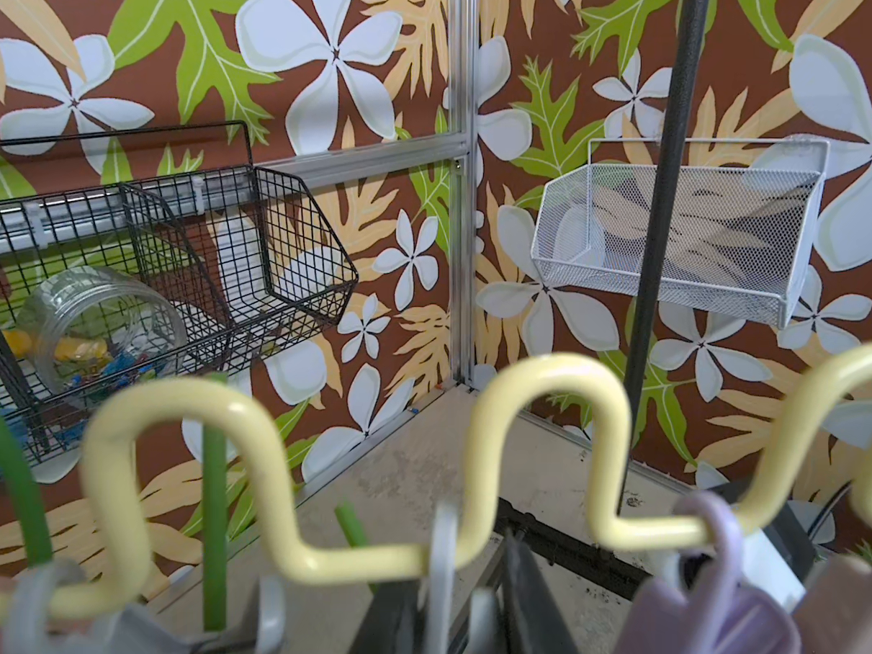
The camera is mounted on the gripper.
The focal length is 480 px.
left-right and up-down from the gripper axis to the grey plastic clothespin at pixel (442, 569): left 4 millimetres; up 13 millimetres
